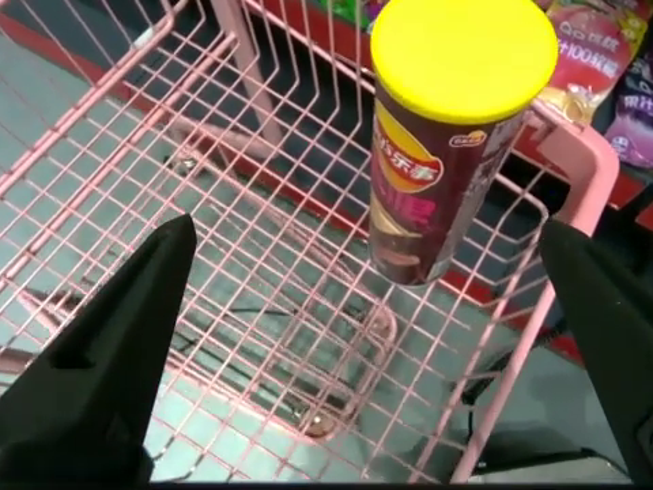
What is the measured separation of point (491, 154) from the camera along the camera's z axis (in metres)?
0.18

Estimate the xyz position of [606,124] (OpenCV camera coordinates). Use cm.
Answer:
(33.0, -14.2, 51.2)

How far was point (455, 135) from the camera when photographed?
0.17 meters

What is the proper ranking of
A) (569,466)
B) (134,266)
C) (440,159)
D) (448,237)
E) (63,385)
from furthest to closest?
(569,466) > (448,237) > (440,159) > (134,266) > (63,385)

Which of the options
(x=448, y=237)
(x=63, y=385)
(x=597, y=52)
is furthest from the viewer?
(x=597, y=52)

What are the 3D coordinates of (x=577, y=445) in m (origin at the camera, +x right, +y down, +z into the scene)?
(0.517, 0.412, 0.885)

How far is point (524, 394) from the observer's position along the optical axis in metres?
0.91

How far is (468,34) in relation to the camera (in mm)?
164

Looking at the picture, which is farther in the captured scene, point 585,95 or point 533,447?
point 533,447

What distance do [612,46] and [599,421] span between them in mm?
755

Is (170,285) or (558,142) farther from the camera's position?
(558,142)

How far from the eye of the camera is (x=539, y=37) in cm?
16.2

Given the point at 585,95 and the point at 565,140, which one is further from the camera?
the point at 585,95

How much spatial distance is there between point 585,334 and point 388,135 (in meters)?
0.12

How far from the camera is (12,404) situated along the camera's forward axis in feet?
0.23

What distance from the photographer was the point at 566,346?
0.89 meters

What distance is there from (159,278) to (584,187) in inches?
9.68

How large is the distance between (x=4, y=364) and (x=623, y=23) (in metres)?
0.74

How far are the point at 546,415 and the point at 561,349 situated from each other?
0.14 metres

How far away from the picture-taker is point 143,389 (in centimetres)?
9.2

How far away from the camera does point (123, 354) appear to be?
81mm

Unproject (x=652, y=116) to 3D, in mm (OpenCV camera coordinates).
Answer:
(376, -148, 499)

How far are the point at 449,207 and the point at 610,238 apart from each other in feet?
2.69
